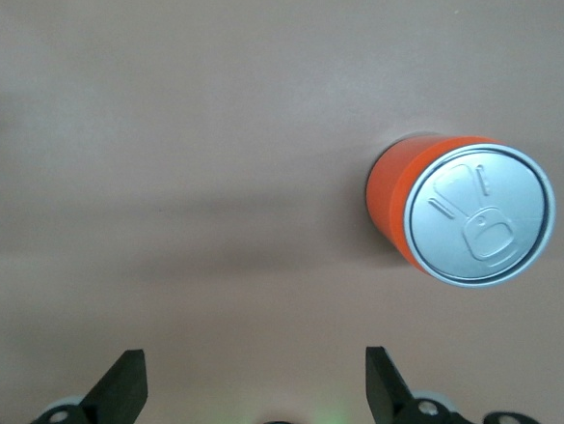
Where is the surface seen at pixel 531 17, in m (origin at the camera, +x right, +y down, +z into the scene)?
(0.373, -0.290, 0.557)

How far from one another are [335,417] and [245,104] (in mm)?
600

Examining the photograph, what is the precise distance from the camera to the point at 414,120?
0.595 meters

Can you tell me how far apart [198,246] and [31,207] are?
0.308m

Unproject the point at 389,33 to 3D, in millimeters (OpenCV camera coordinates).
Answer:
(165, -274, 572)

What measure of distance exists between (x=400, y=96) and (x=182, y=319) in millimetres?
540

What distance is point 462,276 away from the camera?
431 millimetres

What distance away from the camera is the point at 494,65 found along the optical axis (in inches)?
22.55

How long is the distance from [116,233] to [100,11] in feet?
1.191

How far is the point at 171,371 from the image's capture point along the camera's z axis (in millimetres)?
708

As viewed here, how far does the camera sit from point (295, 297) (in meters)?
0.665

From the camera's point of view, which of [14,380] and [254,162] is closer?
[254,162]

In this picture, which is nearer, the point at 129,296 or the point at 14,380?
the point at 129,296

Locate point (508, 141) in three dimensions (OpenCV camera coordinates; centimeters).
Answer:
(36.2, -11.2, 59.3)

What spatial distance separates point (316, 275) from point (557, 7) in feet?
1.803

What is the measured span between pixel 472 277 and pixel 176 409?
60.6cm

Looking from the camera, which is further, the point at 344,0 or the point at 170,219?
the point at 170,219

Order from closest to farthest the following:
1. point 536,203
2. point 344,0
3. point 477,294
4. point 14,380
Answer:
1. point 536,203
2. point 344,0
3. point 477,294
4. point 14,380

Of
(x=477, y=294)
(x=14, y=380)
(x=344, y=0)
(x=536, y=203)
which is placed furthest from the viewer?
(x=14, y=380)

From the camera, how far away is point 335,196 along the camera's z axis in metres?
0.626

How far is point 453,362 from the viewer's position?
0.672 m

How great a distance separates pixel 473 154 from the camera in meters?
0.403

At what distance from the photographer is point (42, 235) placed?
2.194ft
